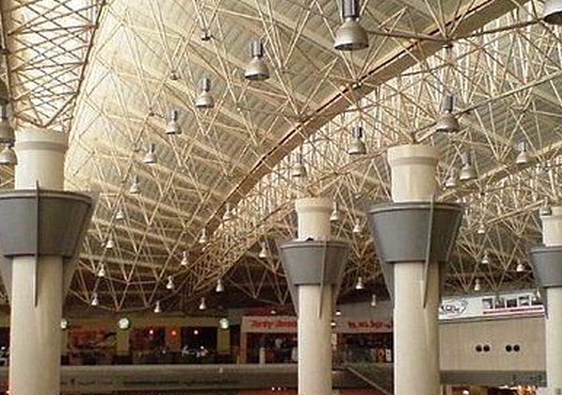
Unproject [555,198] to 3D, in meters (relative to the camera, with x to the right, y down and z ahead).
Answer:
(11.47, 0.06, 42.02)

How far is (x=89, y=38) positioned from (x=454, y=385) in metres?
44.6

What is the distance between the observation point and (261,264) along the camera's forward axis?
2852 inches

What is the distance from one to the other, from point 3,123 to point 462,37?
10.7m

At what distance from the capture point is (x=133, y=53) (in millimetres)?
31128

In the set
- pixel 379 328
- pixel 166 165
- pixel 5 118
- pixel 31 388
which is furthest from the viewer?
pixel 379 328

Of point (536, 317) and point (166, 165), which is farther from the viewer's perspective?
point (536, 317)

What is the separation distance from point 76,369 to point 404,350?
36.8 metres

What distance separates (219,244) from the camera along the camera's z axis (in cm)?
5911

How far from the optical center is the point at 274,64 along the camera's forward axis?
27.6 meters

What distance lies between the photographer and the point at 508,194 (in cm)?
5124

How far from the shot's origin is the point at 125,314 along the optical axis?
74499 mm

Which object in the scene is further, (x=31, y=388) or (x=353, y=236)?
(x=353, y=236)

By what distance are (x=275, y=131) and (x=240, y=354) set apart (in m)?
26.6

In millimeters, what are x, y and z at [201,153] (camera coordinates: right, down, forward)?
(-3254, -1790, 41010)

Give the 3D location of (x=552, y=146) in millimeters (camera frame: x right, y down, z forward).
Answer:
(9893, -1856, 36639)

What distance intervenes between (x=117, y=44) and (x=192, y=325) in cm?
4763

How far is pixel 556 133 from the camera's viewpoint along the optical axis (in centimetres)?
3765

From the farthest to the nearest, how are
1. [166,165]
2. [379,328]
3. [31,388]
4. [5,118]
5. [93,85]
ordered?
[379,328], [166,165], [93,85], [5,118], [31,388]

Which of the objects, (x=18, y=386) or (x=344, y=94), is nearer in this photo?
(x=18, y=386)

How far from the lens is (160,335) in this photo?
7570 centimetres

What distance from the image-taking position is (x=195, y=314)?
7682cm

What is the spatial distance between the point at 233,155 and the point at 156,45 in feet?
33.5
